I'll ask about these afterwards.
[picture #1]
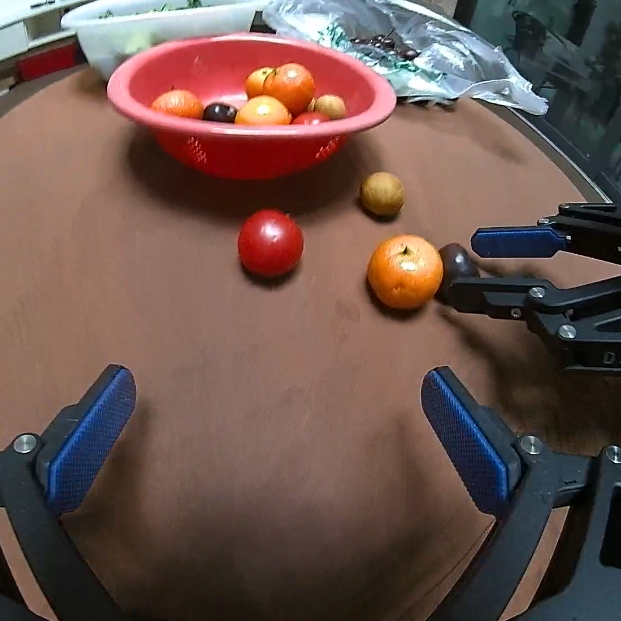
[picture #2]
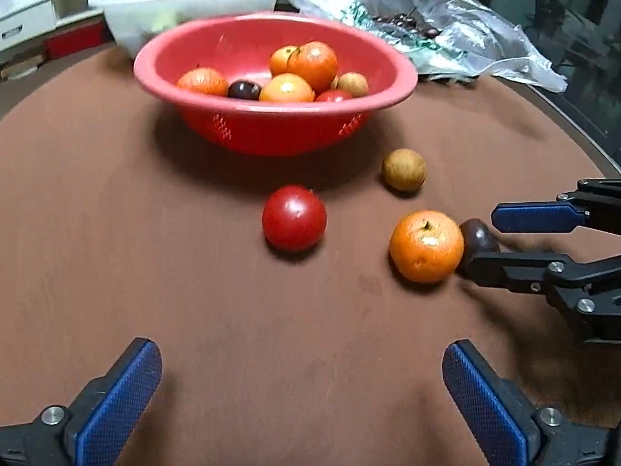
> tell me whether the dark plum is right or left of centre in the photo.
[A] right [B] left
A
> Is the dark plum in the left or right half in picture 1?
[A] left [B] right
B
